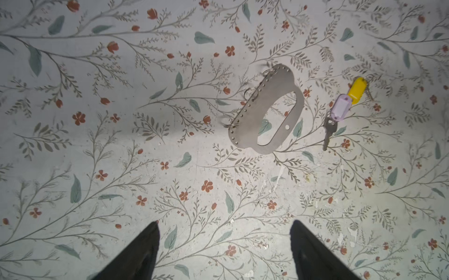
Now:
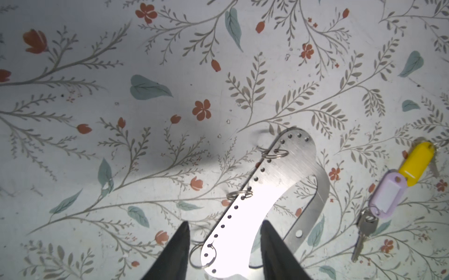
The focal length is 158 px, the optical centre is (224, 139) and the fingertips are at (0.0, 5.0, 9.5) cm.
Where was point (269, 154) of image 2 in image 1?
[267, 77]
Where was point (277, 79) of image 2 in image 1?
[270, 38]
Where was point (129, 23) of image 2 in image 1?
[195, 7]
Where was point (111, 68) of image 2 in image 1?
[185, 27]
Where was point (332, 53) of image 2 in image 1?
[299, 26]
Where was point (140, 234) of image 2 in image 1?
[195, 116]
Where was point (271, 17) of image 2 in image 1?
[265, 7]
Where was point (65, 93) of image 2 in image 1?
[163, 38]
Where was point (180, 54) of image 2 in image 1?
[219, 23]
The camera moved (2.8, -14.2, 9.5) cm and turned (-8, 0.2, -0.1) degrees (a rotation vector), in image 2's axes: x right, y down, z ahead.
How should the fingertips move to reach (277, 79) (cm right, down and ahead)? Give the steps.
Same point in image 1: (270, 38)
Lens distortion: small, but non-square pixels can throw off triangulation
Estimated depth ≈ 14.1 cm
Right of the camera ≈ 4.7 cm
Down from the camera ≈ -5.1 cm
Offset = (right, down, depth) - fingertips = (4.7, -5.1, 14.1) - (0.0, 5.0, 9.5) = (4.7, -10.1, 4.6) cm
Would closing now pinch that exact spot? no
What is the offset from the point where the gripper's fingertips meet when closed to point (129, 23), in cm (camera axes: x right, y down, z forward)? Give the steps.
Same point in image 1: (195, 7)
Lens distortion: small
With the camera's turn undone = (195, 7) rotated by (8, -0.2, 0.1) degrees = (190, -36)
Parallax in x = 190 - 129 = 61 px
Pixels from centre = 190 - 224 = -34 px
Depth = (focal length × move right - pixels from centre × move ahead) / parallax = (158 × 2.8 - (-34) × 9.5) / 61 = (442.4 - (-323)) / 61 = 765.4 / 61 = 12.5 cm
Right of the camera ≈ -7.5 cm
Down from the camera ≈ -8.6 cm
Offset = (right, down, depth) - fingertips = (-7.5, -8.6, 12.5) - (0.0, 5.0, 9.5) = (-7.5, -13.6, 3.0) cm
Would closing now pinch that exact spot? no
